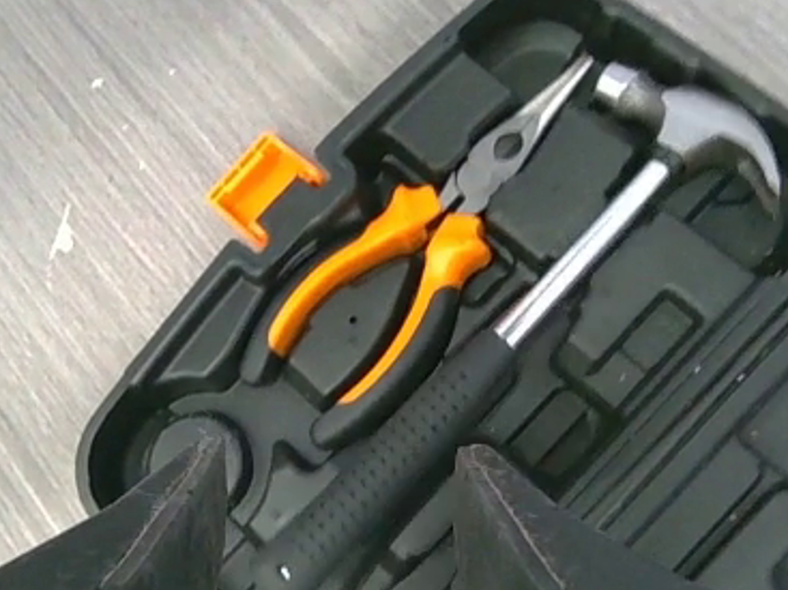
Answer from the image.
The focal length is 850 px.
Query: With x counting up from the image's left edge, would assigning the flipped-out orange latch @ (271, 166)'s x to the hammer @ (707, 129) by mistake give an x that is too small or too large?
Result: Too small
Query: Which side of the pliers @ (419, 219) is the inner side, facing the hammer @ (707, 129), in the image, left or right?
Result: Right
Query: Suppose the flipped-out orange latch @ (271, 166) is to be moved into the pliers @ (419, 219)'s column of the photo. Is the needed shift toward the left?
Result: No
